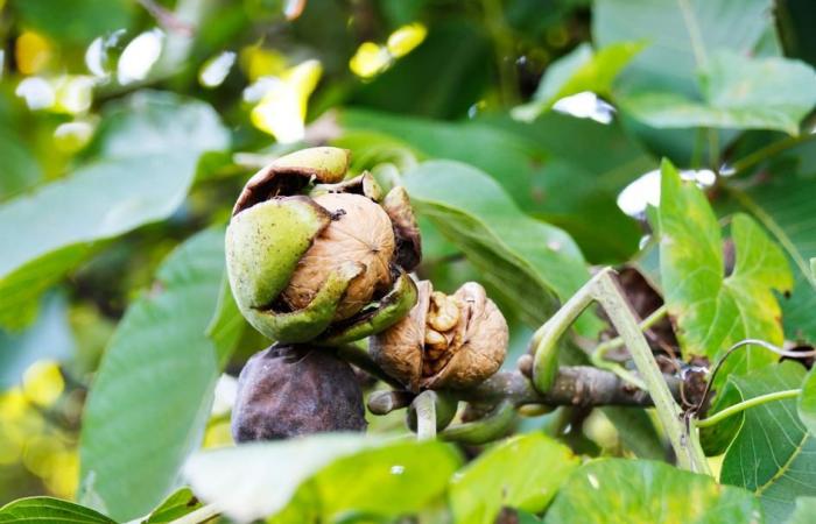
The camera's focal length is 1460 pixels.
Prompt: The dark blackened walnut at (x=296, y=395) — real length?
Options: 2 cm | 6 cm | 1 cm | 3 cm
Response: 3 cm

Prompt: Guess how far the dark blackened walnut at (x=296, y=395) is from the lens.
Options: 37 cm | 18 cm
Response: 37 cm

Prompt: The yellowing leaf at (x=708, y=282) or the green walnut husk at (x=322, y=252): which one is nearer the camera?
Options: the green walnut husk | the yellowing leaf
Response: the green walnut husk

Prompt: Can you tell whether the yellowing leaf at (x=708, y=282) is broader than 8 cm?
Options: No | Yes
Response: No

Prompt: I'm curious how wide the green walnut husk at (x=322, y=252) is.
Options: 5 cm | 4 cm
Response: 5 cm

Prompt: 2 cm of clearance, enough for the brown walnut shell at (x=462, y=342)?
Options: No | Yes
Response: No

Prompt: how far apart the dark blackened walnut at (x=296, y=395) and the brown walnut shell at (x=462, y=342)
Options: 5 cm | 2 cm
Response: 5 cm

